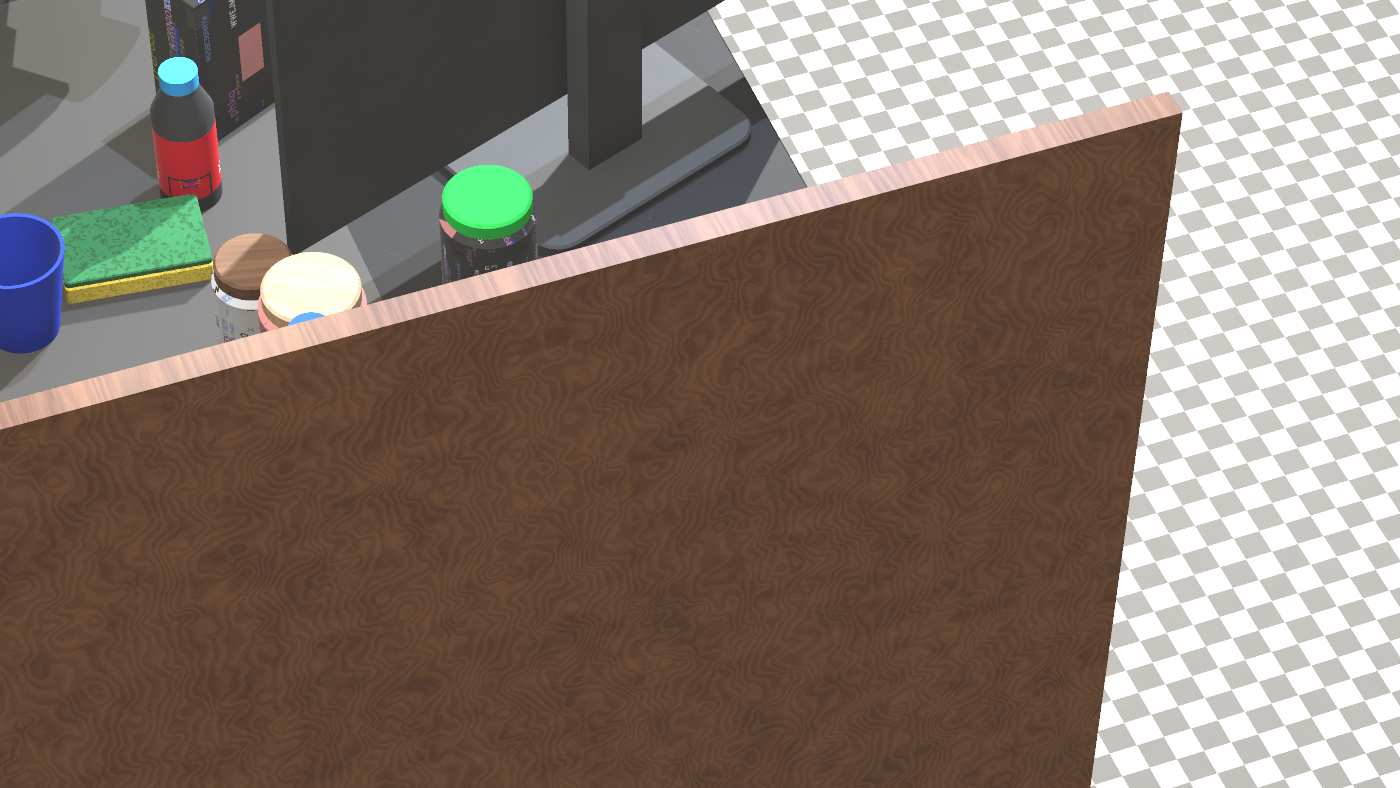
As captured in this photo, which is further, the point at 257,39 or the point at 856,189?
the point at 257,39

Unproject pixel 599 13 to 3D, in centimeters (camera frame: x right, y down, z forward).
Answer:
(-7.6, -28.9, 314.6)

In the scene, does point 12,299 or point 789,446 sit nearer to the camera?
point 789,446

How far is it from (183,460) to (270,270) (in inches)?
23.66

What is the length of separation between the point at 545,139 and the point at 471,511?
2.595 feet

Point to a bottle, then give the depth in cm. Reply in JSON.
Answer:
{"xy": [185, 135], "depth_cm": 317.1}

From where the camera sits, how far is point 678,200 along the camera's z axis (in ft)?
10.669

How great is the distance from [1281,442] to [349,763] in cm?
188.4

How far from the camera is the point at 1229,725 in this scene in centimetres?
410.1

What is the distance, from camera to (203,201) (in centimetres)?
322.9

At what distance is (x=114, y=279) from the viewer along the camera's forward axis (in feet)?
10.362

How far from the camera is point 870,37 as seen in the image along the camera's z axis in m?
4.764

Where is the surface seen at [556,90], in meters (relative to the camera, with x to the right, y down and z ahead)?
(-0.111, -0.236, 3.213)

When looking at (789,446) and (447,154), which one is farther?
(447,154)

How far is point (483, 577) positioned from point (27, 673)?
0.291 m

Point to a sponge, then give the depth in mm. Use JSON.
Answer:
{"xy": [134, 248], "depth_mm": 3175}

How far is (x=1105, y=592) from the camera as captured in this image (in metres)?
2.855

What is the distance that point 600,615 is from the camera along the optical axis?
8.735 ft

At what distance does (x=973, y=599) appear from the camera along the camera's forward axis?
280.3 centimetres
